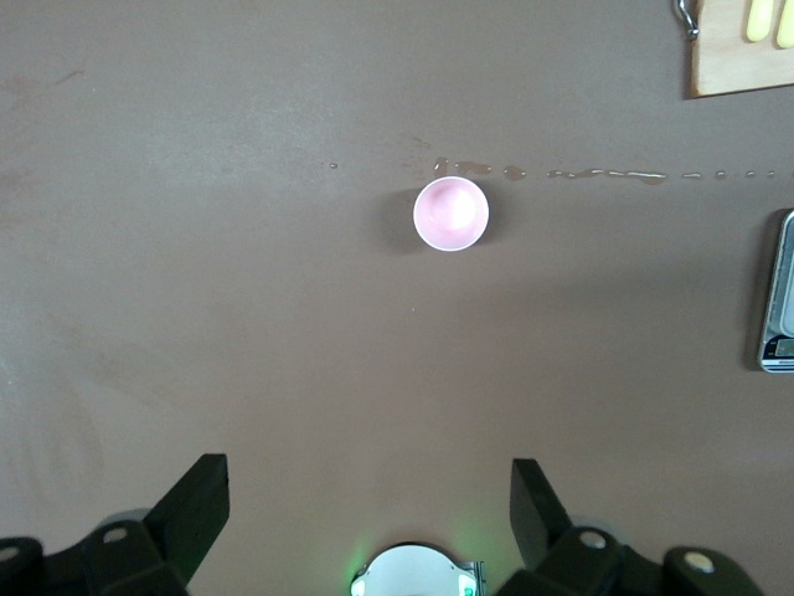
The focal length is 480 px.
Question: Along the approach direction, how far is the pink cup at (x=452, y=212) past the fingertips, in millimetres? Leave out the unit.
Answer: 414

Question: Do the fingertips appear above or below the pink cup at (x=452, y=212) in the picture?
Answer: below

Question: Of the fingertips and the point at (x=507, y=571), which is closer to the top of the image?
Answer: the fingertips

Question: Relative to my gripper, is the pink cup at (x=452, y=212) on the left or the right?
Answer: right

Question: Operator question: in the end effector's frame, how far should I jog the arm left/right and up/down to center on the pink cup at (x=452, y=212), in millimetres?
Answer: 70 to the right; 132 up

